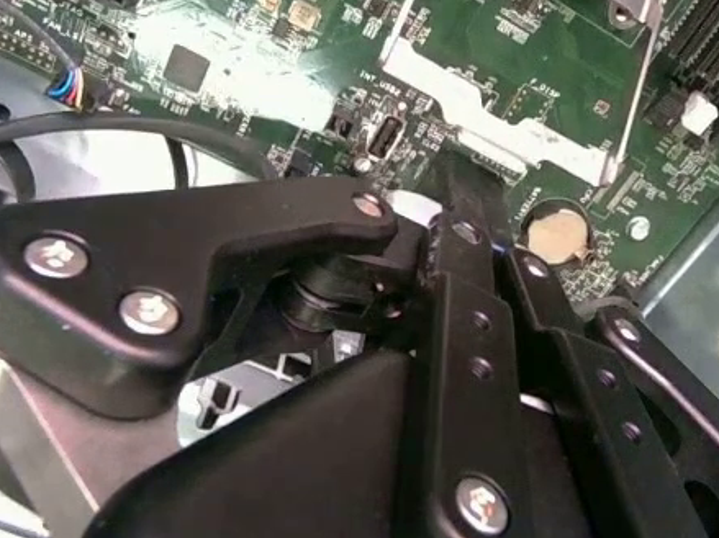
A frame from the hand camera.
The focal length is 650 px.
The front-to-back separation from the white memory clips seen at column 695, row 115 back to the spot at column 657, row 164 is 1.1in.
Between the spot at column 18, row 44 and the spot at column 15, row 342, the more distant from the lens is the spot at column 18, row 44.
Looking at the spot at column 408, row 347 and the coin battery seen at column 556, row 231, what sits nearer the lens is the spot at column 408, row 347.
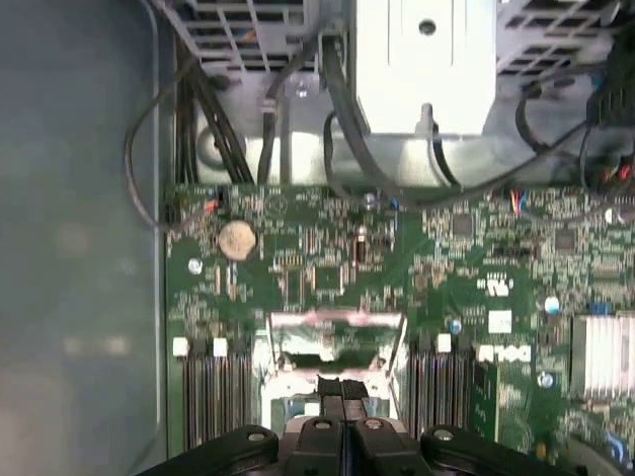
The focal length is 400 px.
Between the spot at column 54, row 310 and the spot at column 580, row 263, the more distant from the lens is the spot at column 580, row 263.
Looking at the spot at column 465, row 120 and the round coin battery seen at column 236, row 241, what sits nearer the lens is the spot at column 465, row 120.
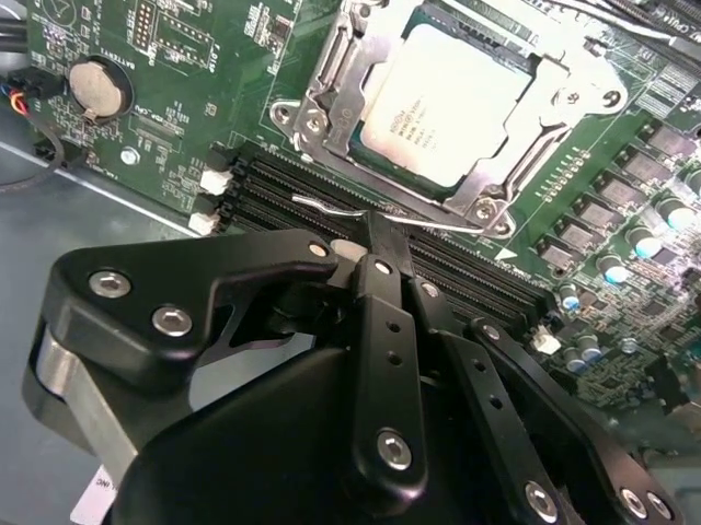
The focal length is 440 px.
Between the cpu seen at column 448, row 100 and the spot at column 411, row 493, the more distant from the lens is the cpu seen at column 448, row 100.
Looking at the spot at column 163, row 88 and the spot at column 420, row 79, what sits nearer the lens is the spot at column 420, row 79.
